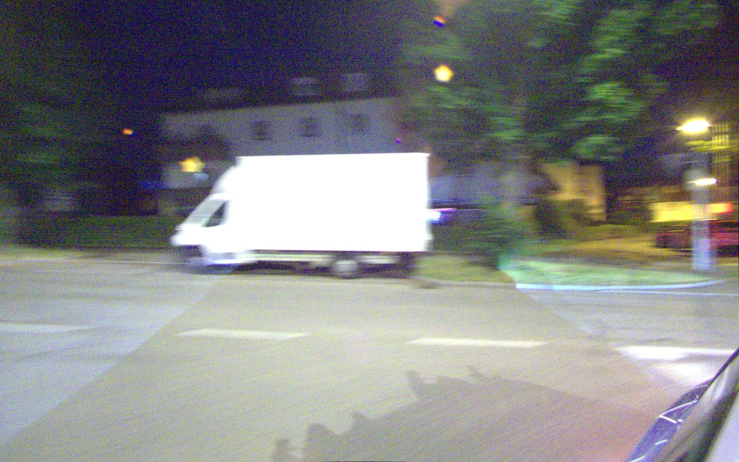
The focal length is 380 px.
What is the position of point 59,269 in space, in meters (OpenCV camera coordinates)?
(-8.53, 1.15, 10.68)

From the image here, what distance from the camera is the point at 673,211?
64.6 m

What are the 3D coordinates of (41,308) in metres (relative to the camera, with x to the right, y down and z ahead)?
(-5.09, 1.24, 6.02)

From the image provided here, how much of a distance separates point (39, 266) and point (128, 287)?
578cm

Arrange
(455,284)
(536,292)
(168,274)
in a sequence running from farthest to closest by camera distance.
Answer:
(168,274)
(455,284)
(536,292)

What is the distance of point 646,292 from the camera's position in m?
8.16

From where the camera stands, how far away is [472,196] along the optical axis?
2269cm

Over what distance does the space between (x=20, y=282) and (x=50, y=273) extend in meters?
1.59

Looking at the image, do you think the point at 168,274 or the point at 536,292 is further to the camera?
the point at 168,274

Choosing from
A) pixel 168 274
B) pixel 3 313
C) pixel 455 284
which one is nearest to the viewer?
pixel 3 313

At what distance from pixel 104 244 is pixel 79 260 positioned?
4.01m

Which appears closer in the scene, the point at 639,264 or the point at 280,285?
the point at 280,285

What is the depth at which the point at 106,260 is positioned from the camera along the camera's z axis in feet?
40.6

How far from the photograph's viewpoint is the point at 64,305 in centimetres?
623

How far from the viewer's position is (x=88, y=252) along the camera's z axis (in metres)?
13.5

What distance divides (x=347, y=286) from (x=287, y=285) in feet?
4.50

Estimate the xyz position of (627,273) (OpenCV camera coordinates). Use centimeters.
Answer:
(652, 112, 945)

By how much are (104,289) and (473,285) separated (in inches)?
307

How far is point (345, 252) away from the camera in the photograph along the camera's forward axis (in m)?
9.59

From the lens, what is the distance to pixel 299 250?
1013 centimetres

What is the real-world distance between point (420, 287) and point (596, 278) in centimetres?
420

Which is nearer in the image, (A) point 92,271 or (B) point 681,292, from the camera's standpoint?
(B) point 681,292

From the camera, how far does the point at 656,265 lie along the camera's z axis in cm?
1130
